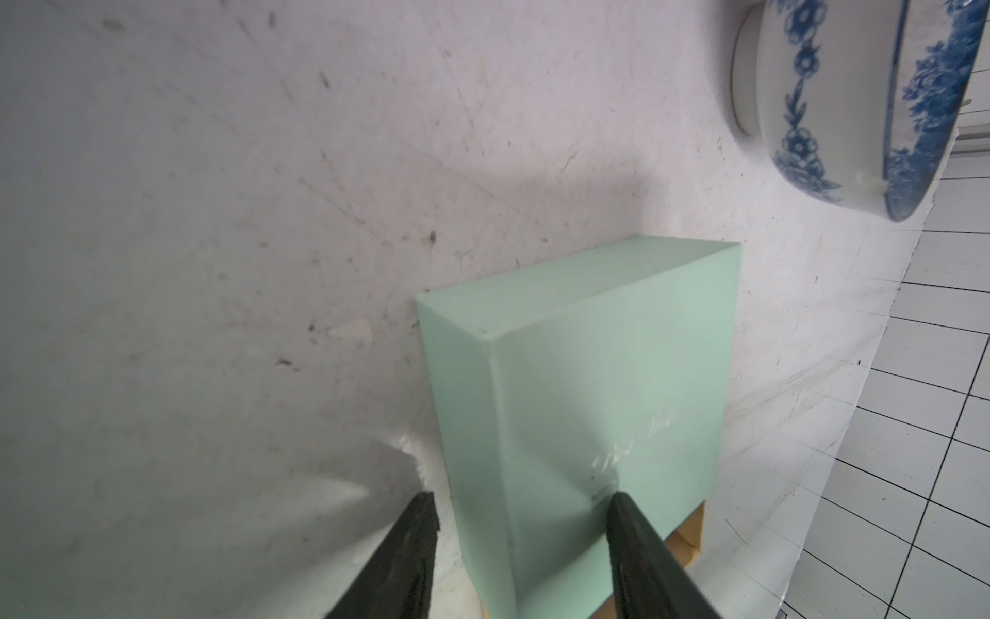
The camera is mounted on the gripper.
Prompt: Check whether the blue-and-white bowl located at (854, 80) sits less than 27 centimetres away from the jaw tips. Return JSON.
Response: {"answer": true}

